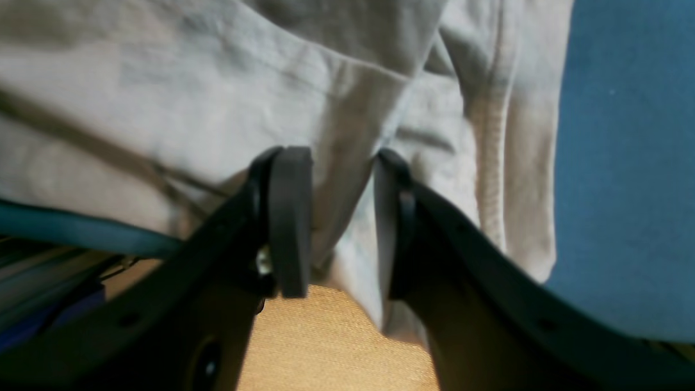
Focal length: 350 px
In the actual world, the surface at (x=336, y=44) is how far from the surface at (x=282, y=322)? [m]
1.052 meters
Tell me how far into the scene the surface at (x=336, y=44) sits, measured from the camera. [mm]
117 millimeters
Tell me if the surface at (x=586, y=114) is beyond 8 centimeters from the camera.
yes
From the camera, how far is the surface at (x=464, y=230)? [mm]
79 millimeters
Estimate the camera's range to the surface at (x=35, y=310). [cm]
34.2 centimeters
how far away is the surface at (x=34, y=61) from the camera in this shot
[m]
0.118 meters
